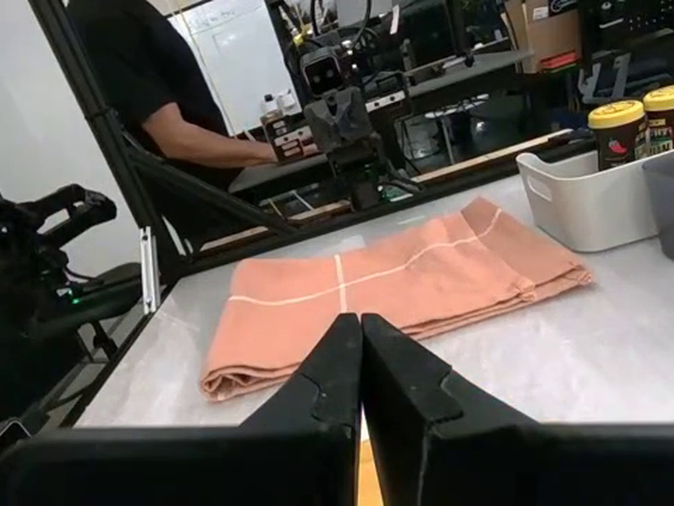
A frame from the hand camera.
**Question:** Less than 20 centimeters between the lens and the spot at <400, 322>? (Y/N)
**Answer:** N

**Question:** Can you see whether the spot at <61, 156> or the spot at <163, 338> is farther from the camera? Reply in plain English.
**Answer:** That would be the spot at <61, 156>.

**Question:** What's the depth to the spot at <229, 378> (cm)? Reply in plain English.
**Answer:** Its depth is about 41.9 centimeters.

**Question:** How far is the spot at <108, 158> from where the picture was taken (cm)? Reply in plain English.
**Answer:** Looks like 71.0 centimeters.

